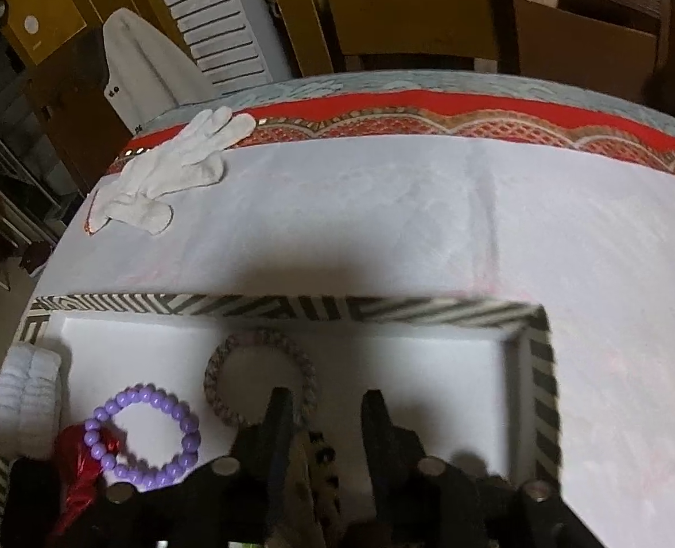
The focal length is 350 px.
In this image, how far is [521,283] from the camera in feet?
0.562

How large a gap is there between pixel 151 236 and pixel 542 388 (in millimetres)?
277

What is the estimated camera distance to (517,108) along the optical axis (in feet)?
0.844

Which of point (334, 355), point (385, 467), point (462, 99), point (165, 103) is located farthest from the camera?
point (165, 103)

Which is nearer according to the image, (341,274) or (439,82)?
(341,274)

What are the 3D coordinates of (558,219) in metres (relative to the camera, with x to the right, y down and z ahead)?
(0.139, -0.037, 0.189)

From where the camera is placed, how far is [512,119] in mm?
249

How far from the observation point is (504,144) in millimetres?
233

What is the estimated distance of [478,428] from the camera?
0.135 metres

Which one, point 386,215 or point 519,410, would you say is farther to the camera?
point 386,215

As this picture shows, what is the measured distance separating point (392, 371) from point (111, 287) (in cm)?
22.0

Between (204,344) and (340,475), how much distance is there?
0.339 feet

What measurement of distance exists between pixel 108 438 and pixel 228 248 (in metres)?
0.142

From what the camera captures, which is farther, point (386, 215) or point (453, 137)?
point (453, 137)

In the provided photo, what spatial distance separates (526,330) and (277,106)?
0.995 ft

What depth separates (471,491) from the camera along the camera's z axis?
6.5 cm

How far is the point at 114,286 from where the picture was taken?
0.234 m

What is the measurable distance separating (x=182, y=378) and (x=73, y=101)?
923 mm

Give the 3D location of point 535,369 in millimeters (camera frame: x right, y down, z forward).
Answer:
(81, 37, 122)

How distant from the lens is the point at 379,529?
0.352ft

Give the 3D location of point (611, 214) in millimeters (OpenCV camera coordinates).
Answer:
(186, -46, 183)

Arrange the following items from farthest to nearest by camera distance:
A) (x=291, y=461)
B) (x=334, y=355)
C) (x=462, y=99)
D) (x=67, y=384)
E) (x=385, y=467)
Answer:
(x=462, y=99), (x=67, y=384), (x=334, y=355), (x=291, y=461), (x=385, y=467)

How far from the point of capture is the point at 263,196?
0.809 feet
